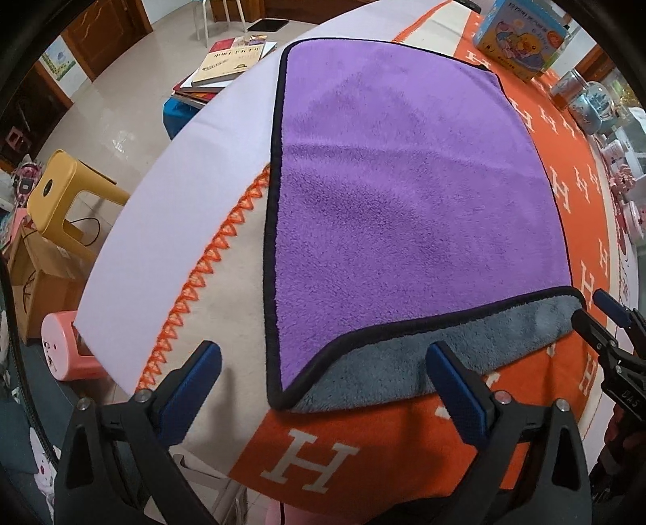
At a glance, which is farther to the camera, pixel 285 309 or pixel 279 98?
pixel 279 98

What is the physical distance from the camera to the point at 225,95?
16.5 centimetres

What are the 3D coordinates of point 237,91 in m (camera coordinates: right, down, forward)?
(-0.073, -0.159, 0.166)

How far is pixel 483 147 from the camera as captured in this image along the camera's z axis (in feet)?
0.55

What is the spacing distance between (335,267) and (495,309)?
0.11 meters

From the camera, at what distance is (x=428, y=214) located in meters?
0.15

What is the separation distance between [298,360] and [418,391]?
69 mm

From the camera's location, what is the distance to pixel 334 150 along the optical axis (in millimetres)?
152

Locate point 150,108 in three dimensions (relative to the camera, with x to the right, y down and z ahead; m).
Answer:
(-1.061, -1.028, 1.006)

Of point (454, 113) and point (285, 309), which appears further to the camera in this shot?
point (454, 113)

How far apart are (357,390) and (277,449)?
6.9cm

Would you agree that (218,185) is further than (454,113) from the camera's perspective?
No

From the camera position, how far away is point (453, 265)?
147mm

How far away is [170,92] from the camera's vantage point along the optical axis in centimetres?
102.9

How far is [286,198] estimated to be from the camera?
144 mm

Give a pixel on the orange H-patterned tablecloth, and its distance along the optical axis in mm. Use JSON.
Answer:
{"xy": [363, 448], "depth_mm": 127}

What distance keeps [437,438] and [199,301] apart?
0.18 meters

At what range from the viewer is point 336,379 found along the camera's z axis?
10.9 centimetres

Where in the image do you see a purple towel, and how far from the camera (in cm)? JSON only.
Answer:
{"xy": [404, 194], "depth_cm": 15.1}
